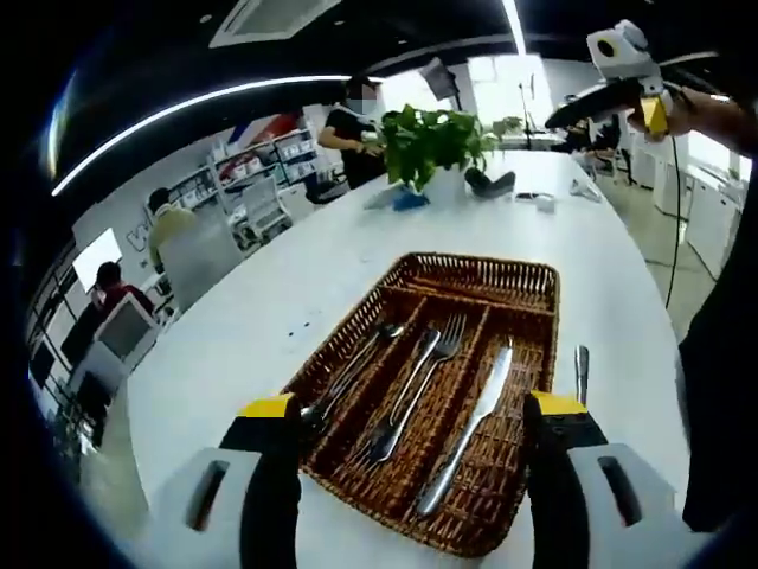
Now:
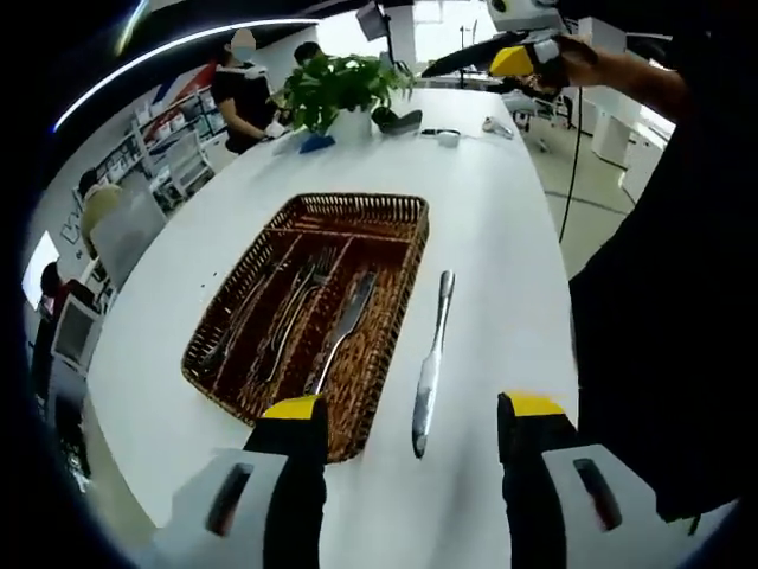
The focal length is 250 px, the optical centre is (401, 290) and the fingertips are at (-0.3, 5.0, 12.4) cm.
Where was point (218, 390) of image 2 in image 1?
[316, 464]
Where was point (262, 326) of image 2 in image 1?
[376, 396]
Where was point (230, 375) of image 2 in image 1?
[332, 447]
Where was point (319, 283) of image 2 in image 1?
[446, 355]
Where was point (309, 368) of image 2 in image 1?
[439, 450]
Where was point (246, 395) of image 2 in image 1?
[350, 471]
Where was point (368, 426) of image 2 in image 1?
[507, 514]
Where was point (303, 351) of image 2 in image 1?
[440, 433]
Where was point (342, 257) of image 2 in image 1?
[482, 328]
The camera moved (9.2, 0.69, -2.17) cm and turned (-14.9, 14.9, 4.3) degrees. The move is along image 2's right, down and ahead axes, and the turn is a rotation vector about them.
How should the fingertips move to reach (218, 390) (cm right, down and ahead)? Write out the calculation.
Same point in image 1: (316, 464)
Lens distortion: too large to triangulate
Estimated depth ≈ 20.9 cm
Right of the camera ≈ -20.8 cm
Down from the camera ≈ 11.4 cm
Offset = (right, down, depth) − fingertips = (-20.8, 11.4, 20.9) − (-0.3, 5.0, 12.4) = (-20.5, 6.4, 8.5) cm
Between the fingers? no
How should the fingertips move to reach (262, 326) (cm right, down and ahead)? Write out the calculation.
Same point in image 1: (376, 396)
Lens distortion: too large to triangulate
Estimated depth ≈ 28.5 cm
Right of the camera ≈ -18.1 cm
Down from the camera ≈ 4.7 cm
Offset = (right, down, depth) − fingertips = (-18.1, 4.7, 28.5) − (-0.3, 5.0, 12.4) = (-17.8, -0.3, 16.1) cm
Between the fingers? no
